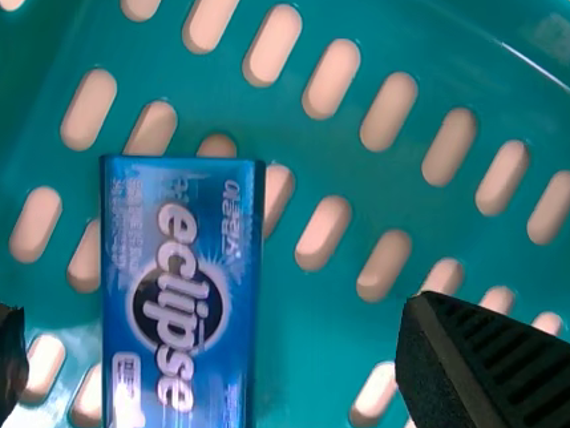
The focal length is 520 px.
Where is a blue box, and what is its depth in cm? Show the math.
Position in the image: (181, 215)
Edges: (104, 309), (256, 311)
Apparent size = √((256 − 104)² + (311 − 309)²) = 152 px
Real size ≈ 3.9 cm
Distance from the camera = focal length × real size ÷ apparent size = 520 × 3.9 ÷ 152 = 13.3 cm
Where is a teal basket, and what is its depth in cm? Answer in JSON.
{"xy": [457, 120], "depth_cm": 14.0}
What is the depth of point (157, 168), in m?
0.125
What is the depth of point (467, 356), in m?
0.093
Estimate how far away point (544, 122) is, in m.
0.140
